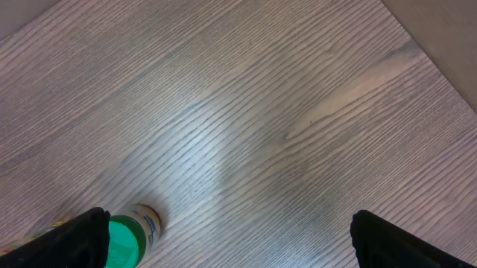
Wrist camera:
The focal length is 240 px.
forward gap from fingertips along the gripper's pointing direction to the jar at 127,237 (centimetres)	12
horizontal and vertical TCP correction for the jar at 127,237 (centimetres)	12 left / 14 down
